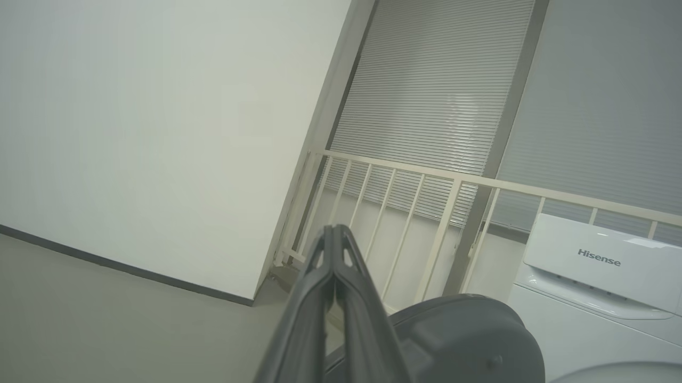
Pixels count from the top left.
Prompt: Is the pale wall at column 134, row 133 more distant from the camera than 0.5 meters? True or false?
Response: true

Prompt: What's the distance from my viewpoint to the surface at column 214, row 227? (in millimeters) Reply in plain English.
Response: The depth of the surface at column 214, row 227 is 1248 millimeters.

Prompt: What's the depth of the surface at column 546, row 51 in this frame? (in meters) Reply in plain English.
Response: The z-distance from the camera to the surface at column 546, row 51 is 1.182 meters.

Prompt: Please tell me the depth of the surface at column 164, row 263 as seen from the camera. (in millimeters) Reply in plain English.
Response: Seen from the camera, the surface at column 164, row 263 lies at a depth of 1212 millimeters.

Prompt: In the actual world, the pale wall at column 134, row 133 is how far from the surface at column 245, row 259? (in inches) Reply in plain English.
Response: The distance of the pale wall at column 134, row 133 from the surface at column 245, row 259 is about 31.0 inches.

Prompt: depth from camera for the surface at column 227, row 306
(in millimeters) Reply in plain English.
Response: The camera is separated from the surface at column 227, row 306 by 1205 millimeters.

